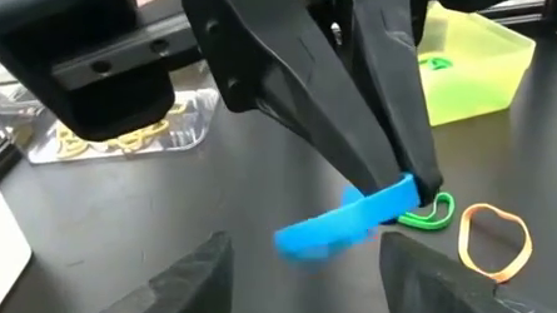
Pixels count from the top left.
Input: Of the spot at (358,43) and the spot at (183,227), which has the smaller depth?
Output: the spot at (358,43)
Input: i need the depth for the spot at (421,233)
Output: 31.3 cm
Input: Which of the spot at (118,31) or the spot at (520,282) is the shorter distance from the camera?
Output: the spot at (118,31)
Input: How much is the distance from the spot at (183,227) to the spot at (421,233)?
Output: 20.0 cm
Input: Can you tell how far the spot at (397,238) is from the camera?
Output: 9.9 cm
